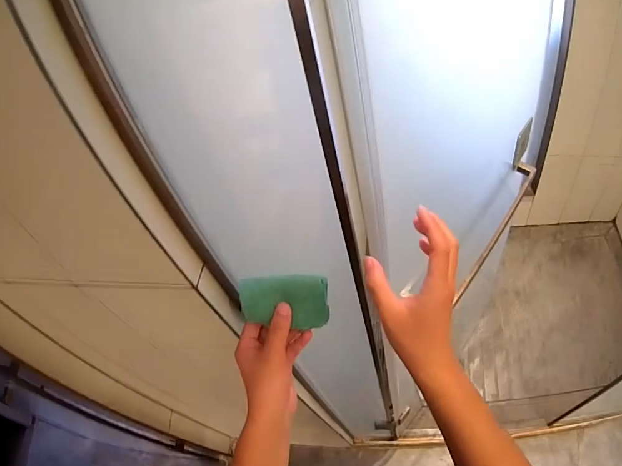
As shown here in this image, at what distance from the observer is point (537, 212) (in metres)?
1.703

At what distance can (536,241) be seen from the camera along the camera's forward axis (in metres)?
1.756

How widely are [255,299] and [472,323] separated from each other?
4.457ft

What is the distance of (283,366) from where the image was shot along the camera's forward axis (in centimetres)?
39.4

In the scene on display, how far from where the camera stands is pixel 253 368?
39.9cm

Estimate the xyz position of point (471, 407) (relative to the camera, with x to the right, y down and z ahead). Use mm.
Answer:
(155, 172, 326)

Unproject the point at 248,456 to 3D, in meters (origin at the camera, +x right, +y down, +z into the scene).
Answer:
(-0.069, 0.229, 0.346)

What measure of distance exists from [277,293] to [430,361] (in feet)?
0.584

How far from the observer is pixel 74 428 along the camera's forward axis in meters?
1.380

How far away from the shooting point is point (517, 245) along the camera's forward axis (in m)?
1.790

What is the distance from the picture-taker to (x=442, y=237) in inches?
13.25

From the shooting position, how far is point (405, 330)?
13.42 inches

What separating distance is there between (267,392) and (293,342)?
0.082 meters

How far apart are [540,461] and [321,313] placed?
1.383 metres

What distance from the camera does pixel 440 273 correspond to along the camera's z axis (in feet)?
1.102

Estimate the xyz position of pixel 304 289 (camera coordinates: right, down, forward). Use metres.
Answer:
(-0.007, 0.060, 0.411)
